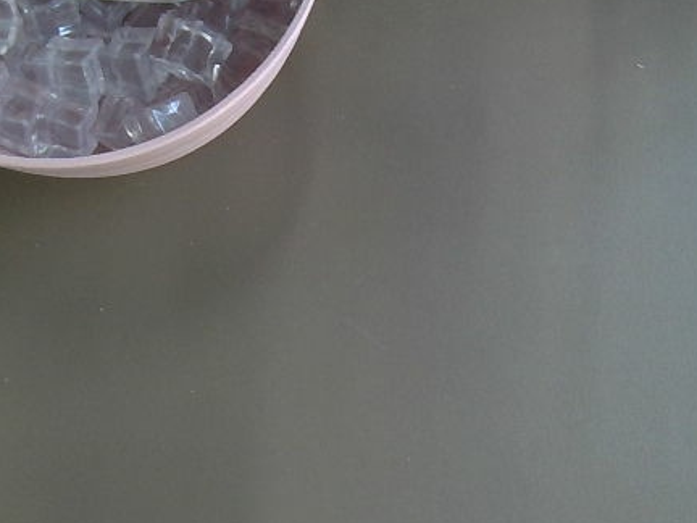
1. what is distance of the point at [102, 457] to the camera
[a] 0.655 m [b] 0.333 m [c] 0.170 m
[b] 0.333 m
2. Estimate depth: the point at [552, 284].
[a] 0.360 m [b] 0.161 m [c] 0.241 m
[a] 0.360 m
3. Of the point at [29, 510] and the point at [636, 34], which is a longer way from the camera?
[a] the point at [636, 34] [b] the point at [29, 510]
[a] the point at [636, 34]
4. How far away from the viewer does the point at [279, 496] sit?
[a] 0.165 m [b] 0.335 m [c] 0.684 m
[b] 0.335 m
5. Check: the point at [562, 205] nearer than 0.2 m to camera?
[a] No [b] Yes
[a] No
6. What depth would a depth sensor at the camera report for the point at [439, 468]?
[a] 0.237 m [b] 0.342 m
[b] 0.342 m
